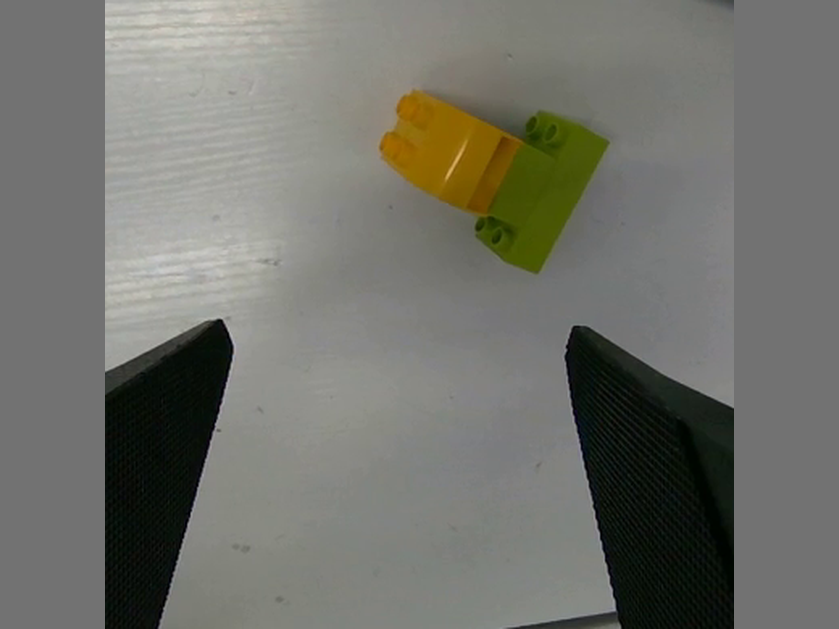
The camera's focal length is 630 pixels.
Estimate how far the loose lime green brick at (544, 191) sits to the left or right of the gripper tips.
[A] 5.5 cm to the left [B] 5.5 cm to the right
B
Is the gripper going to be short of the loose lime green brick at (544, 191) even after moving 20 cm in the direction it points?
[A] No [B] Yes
A
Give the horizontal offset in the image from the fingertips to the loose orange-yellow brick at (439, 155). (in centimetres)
1.2 cm to the right
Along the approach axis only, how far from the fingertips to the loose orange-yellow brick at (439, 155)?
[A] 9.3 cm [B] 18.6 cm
A
